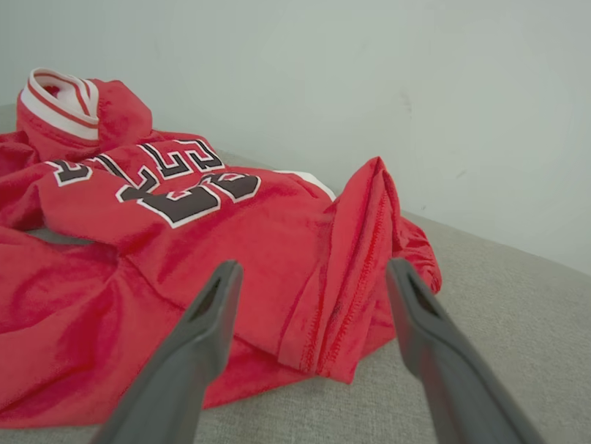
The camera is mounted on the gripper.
**Question:** How much distance separates the camera from the surface at (178, 53)? (in centimeters)
**Answer:** 58.8 cm

**Question:** Length of the straight line joining the surface at (178, 53) and the surface at (168, 442)? (in centimeters)
**Answer:** 63.7 cm

**Question:** Let me know the depth of the surface at (415, 238). (in centimeters)
**Answer:** 28.0 cm

**Question:** Is the surface at (135, 341) more than 8 cm from where the picture was taken? Return a boolean.
**Answer:** True

**Question:** How much distance separates the camera from the surface at (276, 227)? (in centimeters)
**Answer:** 24.4 cm

**Question:** Could you estimate how far the surface at (85, 250) is from the camera? (in centimeters)
**Answer:** 20.2 cm

